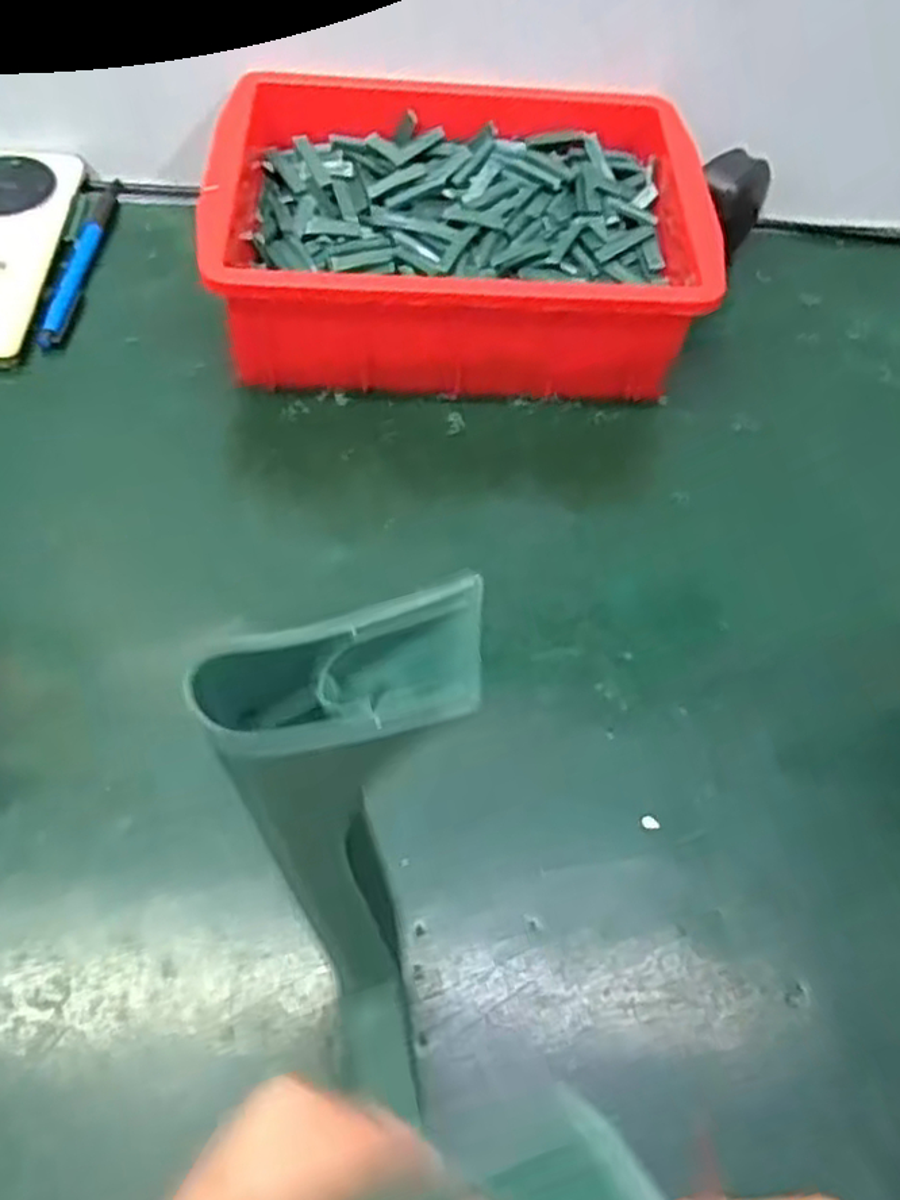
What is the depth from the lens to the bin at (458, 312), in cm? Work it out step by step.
Edge pixels: (193, 235), (727, 262)
Actual size across the view ~ 28.7 cm
Size in the image = sqrt((727 - 193)**2 + (262 - 235)**2) = 535 px
Focal length ~ 930 px
Depth = focal length * actual size / size in the image = 930 * 28.7 / 535 = 49.9 cm
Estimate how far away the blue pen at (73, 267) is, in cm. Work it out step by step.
Edge pixels: (110, 183), (45, 351)
Actual size across the view ~ 10.0 cm
Size in the image = sqrt((110 - 45)**2 + (351 - 183)**2) = 180 px
Depth = focal length * actual size / size in the image = 930 * 10.0 / 180 = 51.7 cm
